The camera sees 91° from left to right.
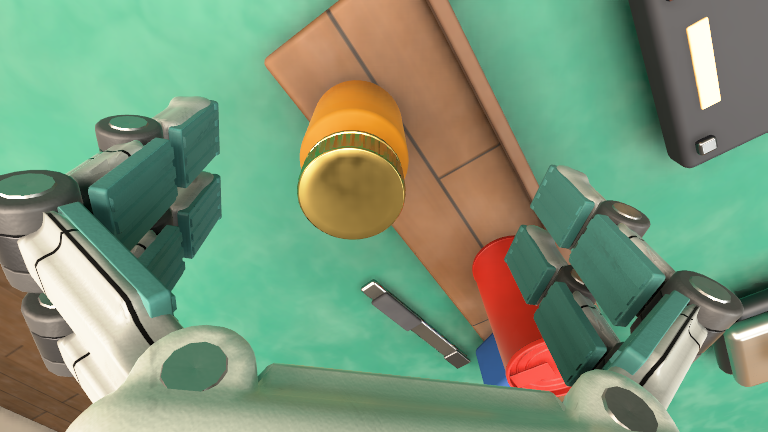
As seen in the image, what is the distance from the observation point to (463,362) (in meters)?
0.377

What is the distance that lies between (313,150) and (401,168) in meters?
0.039

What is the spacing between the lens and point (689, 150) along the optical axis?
0.229 m

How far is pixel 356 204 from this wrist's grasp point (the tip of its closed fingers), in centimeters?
1.8

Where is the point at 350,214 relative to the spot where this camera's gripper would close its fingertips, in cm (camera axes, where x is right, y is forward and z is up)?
(-1.3, 1.7, -0.9)

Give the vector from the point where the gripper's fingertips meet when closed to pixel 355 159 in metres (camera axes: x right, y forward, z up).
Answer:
(-0.010, 0.003, 0.012)

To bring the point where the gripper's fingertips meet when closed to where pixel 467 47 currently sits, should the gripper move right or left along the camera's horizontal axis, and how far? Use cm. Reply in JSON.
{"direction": "right", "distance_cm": 4.4}

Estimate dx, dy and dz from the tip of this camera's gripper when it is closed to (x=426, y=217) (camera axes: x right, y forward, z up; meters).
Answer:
(0.032, 0.127, -0.011)

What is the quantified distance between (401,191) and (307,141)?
0.053m

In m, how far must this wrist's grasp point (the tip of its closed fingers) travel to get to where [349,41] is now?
0.108

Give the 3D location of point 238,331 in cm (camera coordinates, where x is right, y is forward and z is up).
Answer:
(-13.6, 35.6, -10.8)

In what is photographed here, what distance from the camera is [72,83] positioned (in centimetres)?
23.0

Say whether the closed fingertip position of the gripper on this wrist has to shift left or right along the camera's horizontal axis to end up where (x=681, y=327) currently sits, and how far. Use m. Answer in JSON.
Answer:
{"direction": "right", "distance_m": 0.062}

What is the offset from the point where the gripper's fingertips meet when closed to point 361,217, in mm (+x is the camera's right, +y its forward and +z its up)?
(-9, 18, -11)

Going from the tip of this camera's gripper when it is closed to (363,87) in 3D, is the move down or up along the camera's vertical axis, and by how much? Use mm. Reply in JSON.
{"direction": "up", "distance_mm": 59}

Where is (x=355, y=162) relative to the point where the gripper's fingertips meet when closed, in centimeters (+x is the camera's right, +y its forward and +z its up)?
(-1.0, 0.3, 1.1)

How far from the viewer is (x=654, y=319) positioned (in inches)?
3.08

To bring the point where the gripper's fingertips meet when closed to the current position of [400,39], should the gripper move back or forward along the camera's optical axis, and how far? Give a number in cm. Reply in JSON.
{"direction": "forward", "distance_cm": 6.2}

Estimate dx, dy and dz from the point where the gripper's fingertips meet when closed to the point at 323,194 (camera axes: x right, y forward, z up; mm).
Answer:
(-24, 11, -1)

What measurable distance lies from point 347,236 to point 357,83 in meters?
0.092
